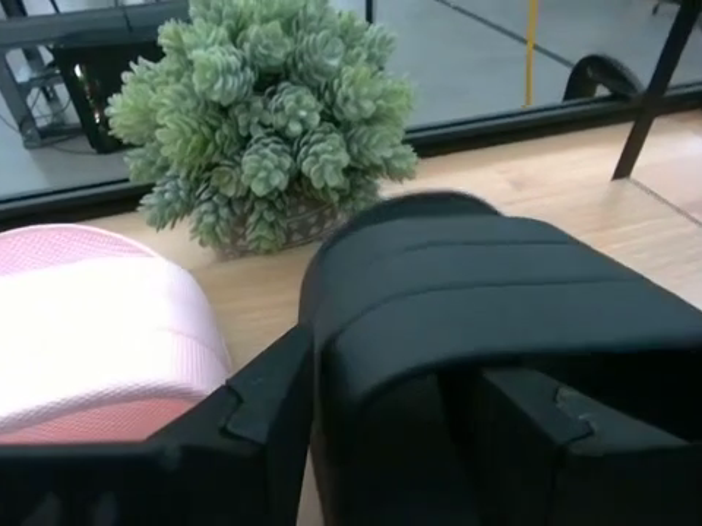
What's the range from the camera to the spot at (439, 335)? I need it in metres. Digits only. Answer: 0.088
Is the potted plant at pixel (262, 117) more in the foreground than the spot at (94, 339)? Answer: nope
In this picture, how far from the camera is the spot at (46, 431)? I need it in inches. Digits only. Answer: 4.0
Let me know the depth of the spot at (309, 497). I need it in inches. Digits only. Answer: 5.2
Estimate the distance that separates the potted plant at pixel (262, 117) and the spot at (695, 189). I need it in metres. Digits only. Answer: 0.298
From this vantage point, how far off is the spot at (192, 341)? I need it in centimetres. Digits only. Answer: 11.2
